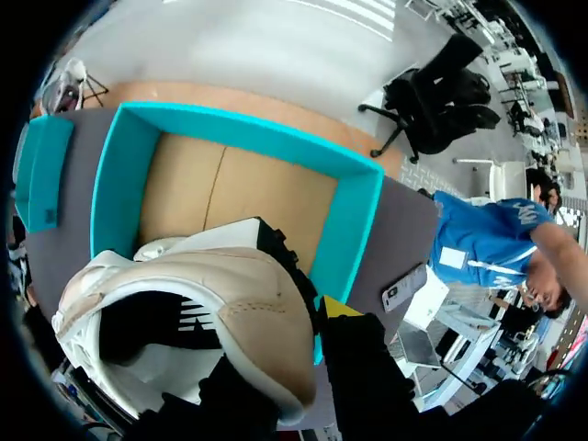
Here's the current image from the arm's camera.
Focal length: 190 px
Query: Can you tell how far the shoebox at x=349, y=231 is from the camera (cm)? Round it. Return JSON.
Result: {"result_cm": 26}
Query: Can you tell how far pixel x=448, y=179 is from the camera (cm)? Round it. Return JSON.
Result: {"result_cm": 145}
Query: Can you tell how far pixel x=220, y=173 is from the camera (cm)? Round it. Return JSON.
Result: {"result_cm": 30}
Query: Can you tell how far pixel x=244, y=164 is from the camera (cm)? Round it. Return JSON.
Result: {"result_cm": 30}
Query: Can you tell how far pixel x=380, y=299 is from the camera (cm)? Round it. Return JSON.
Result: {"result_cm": 42}
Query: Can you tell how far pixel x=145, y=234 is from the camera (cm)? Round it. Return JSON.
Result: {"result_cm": 27}
